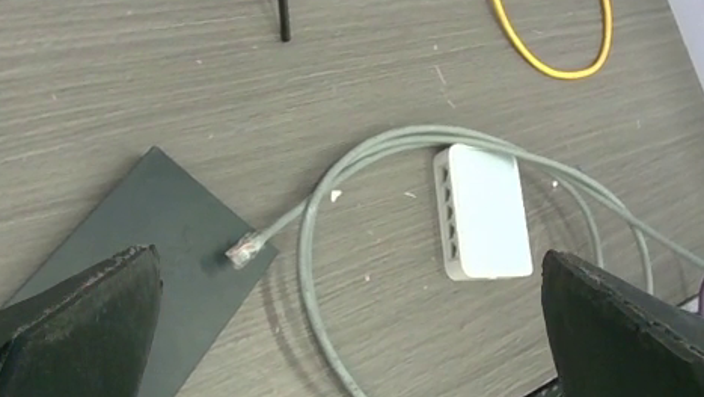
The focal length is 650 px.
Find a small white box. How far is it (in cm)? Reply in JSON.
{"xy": [478, 175], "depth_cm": 50.8}
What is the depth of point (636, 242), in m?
0.62
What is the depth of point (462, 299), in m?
0.50
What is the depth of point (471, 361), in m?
0.49
